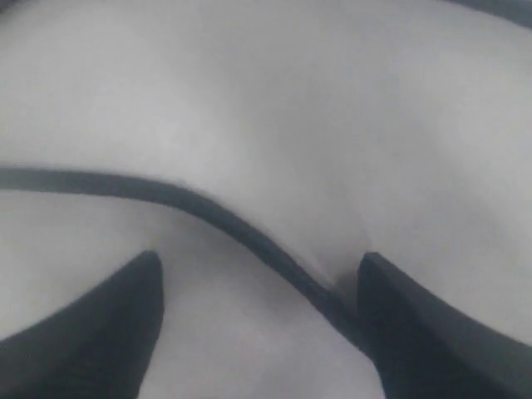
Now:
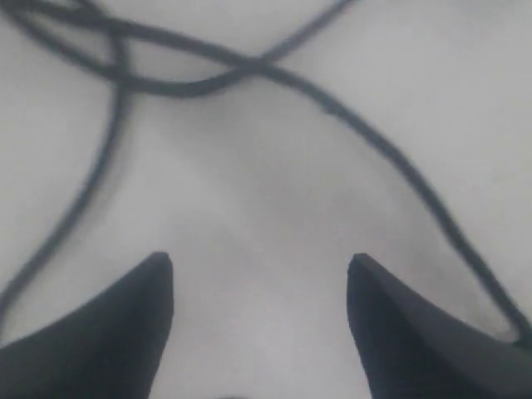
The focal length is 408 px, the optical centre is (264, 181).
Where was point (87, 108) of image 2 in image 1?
out of view
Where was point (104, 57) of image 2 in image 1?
out of view
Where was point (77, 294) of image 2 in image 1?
out of view
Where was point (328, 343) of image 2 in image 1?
out of view
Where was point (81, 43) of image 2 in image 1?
out of view
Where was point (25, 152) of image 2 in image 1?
out of view
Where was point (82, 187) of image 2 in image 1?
out of view
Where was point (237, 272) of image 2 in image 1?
out of view
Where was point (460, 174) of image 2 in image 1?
out of view
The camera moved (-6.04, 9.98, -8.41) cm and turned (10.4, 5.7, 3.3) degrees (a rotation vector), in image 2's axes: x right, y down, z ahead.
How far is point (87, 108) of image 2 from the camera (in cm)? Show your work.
Same point in image 1: out of view, so can't triangulate
Depth: about 19.4 cm
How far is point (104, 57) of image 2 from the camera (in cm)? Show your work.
Same point in image 1: out of view, so can't triangulate
Depth: about 19.5 cm
